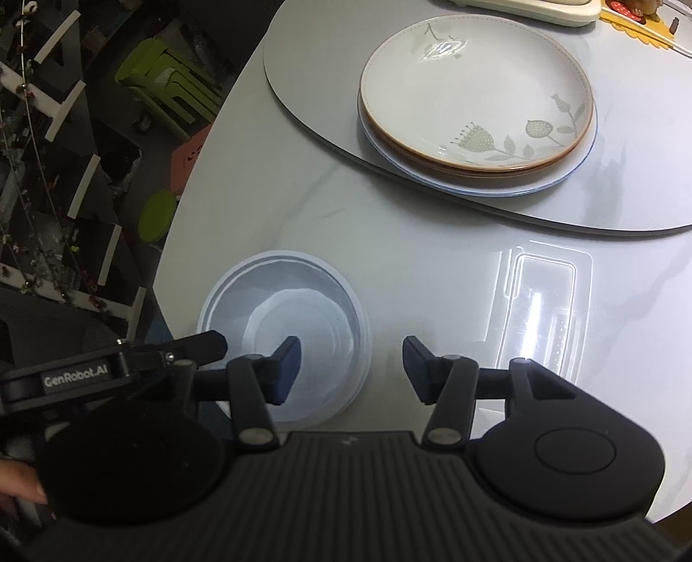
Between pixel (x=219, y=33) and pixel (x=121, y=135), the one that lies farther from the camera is pixel (x=121, y=135).
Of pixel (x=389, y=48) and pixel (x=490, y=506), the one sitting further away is pixel (x=389, y=48).
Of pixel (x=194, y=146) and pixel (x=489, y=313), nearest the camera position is pixel (x=489, y=313).
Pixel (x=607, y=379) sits 0.178 m from the camera.
